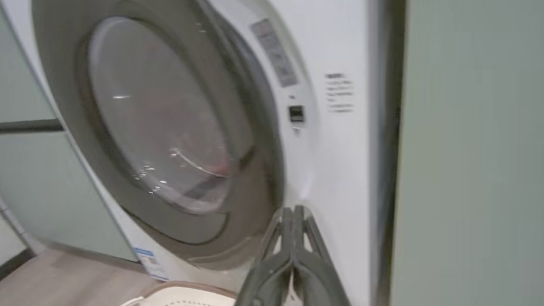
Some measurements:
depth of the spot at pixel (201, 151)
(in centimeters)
51.5 centimeters
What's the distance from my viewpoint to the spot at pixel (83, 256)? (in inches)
40.7 inches
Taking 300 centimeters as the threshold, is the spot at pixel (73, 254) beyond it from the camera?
nope
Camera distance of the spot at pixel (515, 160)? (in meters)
0.300 meters
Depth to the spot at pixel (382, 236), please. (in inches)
17.8 inches
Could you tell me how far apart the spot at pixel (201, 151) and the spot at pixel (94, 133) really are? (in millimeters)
204 millimeters
